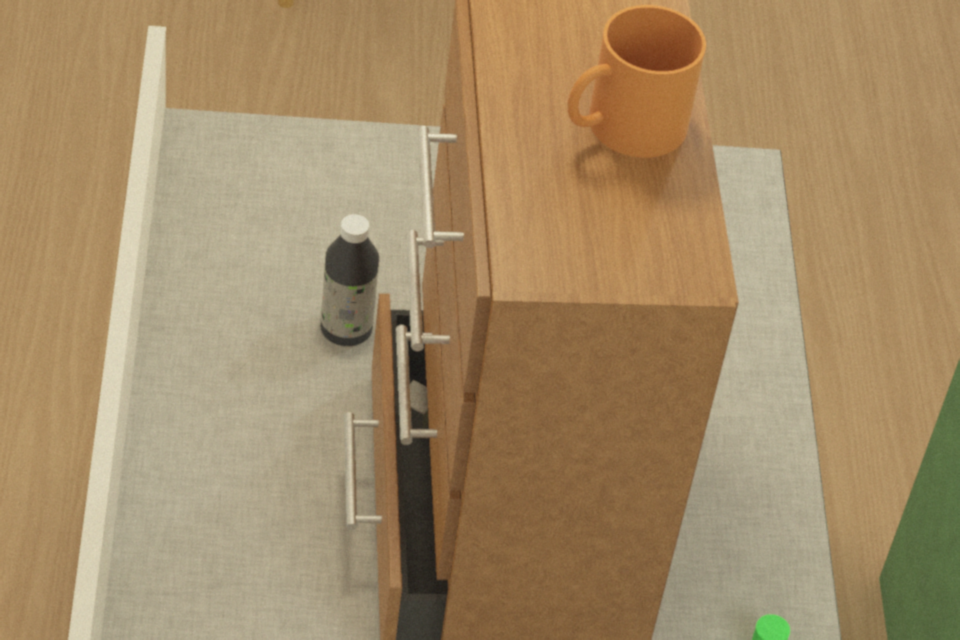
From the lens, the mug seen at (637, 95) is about 213cm away.
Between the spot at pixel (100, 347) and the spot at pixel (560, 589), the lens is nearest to the spot at pixel (560, 589).
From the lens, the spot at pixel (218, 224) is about 285cm away.
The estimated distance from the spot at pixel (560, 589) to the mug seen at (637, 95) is 51cm.
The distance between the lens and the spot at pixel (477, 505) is 225cm.
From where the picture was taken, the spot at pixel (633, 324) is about 208cm away.
